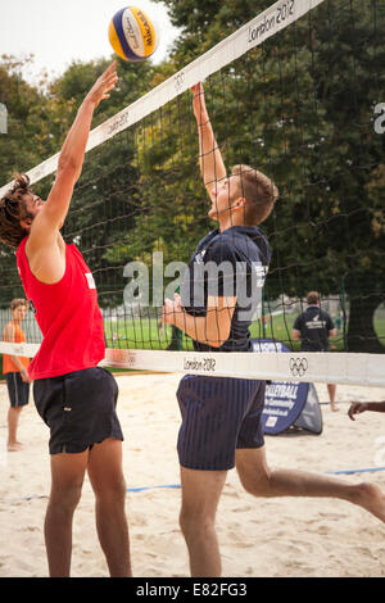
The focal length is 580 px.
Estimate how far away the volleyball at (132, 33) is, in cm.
341.0
